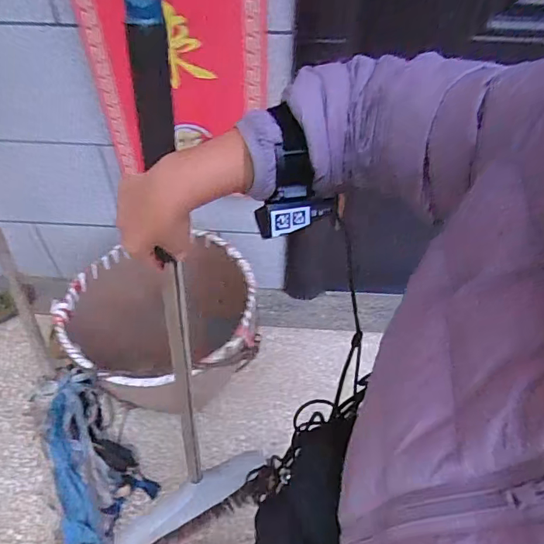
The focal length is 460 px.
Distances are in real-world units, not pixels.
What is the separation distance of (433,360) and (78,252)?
1.507m

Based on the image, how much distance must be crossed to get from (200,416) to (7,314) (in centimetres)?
78.8

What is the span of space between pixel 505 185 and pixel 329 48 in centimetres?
87.1

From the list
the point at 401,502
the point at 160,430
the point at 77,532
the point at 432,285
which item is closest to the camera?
the point at 401,502

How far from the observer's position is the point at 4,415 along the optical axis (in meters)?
1.325

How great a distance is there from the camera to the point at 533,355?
19.4 centimetres

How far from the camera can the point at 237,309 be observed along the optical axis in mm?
1375

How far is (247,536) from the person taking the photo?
3.681 ft

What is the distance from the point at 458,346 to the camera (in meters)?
0.229

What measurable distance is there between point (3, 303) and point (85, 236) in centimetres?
39.8

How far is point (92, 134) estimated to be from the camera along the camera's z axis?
120.0 centimetres

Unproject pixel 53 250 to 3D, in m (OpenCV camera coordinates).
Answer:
(-0.730, -0.073, 1.533)

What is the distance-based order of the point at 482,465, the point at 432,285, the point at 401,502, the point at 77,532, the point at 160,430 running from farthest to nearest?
the point at 160,430 > the point at 77,532 > the point at 432,285 > the point at 401,502 > the point at 482,465

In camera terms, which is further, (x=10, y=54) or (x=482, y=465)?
(x=10, y=54)

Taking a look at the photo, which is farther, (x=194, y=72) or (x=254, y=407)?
(x=254, y=407)

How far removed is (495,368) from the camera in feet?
0.676

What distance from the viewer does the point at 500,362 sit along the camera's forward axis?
0.206 m

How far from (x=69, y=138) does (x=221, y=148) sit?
3.245ft

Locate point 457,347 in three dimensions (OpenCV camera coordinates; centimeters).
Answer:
(9.3, 3.8, 23.0)

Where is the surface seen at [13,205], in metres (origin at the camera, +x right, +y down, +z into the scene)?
(-0.775, -0.199, 1.377)

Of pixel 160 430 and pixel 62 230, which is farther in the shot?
pixel 62 230

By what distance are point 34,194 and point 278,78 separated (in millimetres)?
797

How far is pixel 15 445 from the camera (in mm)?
1272
